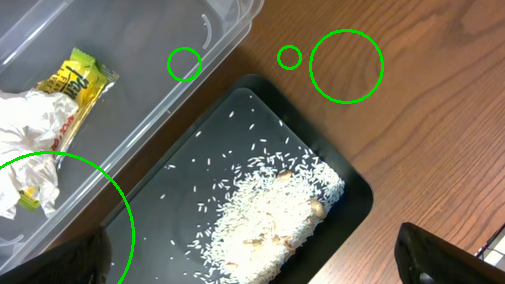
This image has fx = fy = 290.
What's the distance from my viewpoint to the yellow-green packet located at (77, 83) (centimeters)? 23.6
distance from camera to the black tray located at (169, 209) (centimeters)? 28.5
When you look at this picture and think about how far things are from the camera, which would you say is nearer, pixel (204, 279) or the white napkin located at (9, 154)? white napkin located at (9, 154)
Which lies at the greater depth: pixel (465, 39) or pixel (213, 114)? pixel (465, 39)
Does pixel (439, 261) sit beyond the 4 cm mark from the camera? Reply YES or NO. YES.
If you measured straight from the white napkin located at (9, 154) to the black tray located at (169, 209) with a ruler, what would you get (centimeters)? 13.7
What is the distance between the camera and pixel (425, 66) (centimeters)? 32.7
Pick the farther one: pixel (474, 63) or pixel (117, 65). pixel (474, 63)
